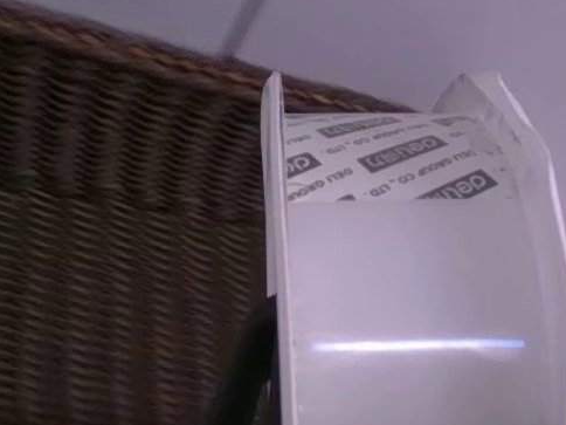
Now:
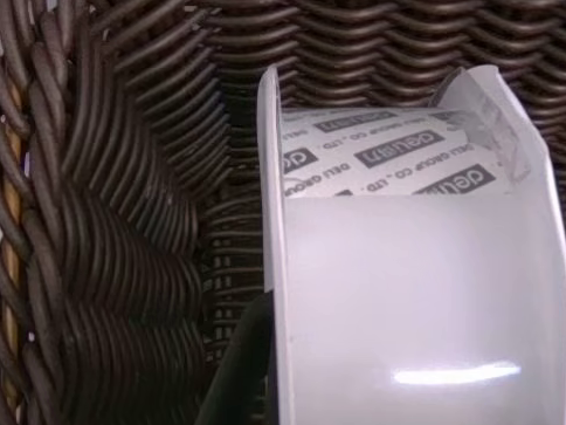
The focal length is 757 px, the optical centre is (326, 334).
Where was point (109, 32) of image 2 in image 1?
out of view
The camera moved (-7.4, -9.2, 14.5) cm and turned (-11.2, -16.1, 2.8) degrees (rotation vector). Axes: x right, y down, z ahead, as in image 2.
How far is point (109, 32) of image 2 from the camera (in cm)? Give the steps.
In image 1: out of view, so can't triangulate
Depth ≈ 15.8 cm
